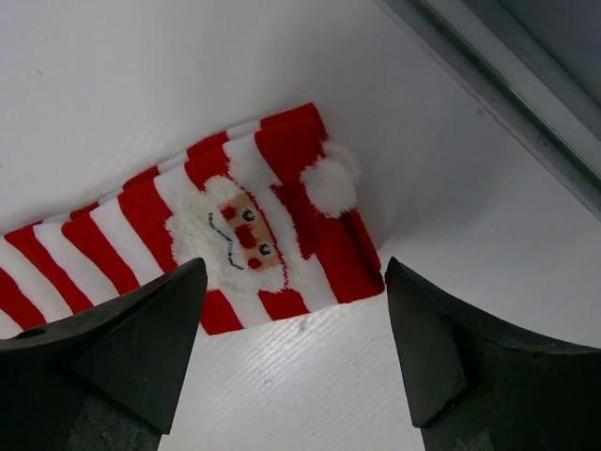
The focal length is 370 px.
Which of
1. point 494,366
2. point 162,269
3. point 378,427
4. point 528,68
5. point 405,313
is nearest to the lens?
point 494,366

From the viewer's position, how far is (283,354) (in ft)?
0.62

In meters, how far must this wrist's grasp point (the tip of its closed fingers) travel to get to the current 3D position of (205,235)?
0.04

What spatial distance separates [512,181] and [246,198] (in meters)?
0.11

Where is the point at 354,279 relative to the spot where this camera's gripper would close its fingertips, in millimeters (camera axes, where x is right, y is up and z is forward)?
(24, -4, 1)

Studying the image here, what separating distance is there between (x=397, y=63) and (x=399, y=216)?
0.06m

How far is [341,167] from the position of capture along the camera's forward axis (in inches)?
5.20

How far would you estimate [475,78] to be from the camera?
13.8 centimetres

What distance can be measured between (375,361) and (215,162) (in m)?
0.12

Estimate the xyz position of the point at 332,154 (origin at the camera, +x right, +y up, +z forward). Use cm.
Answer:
(0.9, 2.5, 13.3)

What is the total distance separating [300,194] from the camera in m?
0.14

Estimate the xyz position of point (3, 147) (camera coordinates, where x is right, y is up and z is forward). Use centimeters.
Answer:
(-13.5, 3.4, 16.1)

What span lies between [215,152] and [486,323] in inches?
4.23

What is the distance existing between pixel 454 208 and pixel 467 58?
0.191ft

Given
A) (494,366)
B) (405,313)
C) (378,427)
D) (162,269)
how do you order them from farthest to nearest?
1. (378,427)
2. (162,269)
3. (405,313)
4. (494,366)

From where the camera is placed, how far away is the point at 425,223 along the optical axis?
15.8cm

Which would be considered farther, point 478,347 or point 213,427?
point 213,427

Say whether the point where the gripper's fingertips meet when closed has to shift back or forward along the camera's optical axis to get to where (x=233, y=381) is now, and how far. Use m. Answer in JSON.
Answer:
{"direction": "forward", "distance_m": 0.047}

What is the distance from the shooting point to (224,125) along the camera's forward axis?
0.490 ft

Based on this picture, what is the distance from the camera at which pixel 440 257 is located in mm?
163

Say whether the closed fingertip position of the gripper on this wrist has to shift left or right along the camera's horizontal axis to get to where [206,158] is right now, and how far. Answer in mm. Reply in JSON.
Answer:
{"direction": "left", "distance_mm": 34}

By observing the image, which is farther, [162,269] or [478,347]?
[162,269]

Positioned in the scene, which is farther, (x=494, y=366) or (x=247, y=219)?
(x=247, y=219)

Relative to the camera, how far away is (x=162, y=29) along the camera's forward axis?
140 mm

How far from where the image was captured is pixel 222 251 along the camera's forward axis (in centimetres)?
15.4

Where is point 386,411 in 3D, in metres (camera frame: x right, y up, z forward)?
(0.042, -0.100, 0.195)

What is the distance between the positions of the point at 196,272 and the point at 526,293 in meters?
0.14
